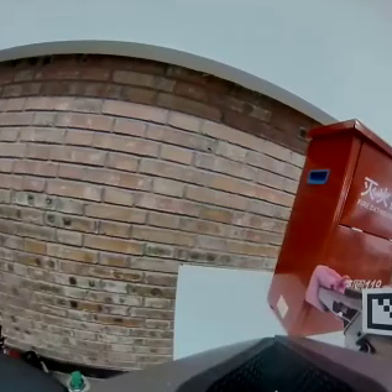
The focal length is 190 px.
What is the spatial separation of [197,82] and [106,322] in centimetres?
102.3

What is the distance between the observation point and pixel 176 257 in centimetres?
73.1

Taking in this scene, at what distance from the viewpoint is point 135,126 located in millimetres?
697

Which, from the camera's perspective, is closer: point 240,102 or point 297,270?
point 297,270

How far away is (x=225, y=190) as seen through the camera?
2.348 feet

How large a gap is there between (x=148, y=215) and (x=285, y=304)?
0.550 m

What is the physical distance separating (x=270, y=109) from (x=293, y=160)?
22.3 centimetres

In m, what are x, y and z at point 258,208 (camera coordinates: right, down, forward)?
(0.245, 0.044, 0.723)

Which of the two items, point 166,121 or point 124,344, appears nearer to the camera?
point 166,121

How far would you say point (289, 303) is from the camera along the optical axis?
36.6cm

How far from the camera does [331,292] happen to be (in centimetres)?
23.8

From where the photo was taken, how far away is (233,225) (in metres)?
0.726

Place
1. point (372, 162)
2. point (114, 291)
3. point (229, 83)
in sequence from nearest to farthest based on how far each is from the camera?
point (372, 162), point (229, 83), point (114, 291)

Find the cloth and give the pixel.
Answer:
(317, 284)

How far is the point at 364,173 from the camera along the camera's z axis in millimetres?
293

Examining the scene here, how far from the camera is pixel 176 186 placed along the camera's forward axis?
0.713 metres

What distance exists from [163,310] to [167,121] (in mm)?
741

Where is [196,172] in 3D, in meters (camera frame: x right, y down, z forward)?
(-0.001, -0.084, 0.711)

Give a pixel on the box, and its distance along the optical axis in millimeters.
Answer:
(343, 236), 303 millimeters
